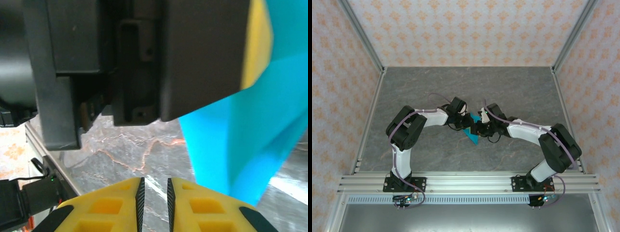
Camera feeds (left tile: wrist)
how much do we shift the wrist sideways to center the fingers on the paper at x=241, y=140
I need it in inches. 2.1 to the right
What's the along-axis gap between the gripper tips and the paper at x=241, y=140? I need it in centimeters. 3.2
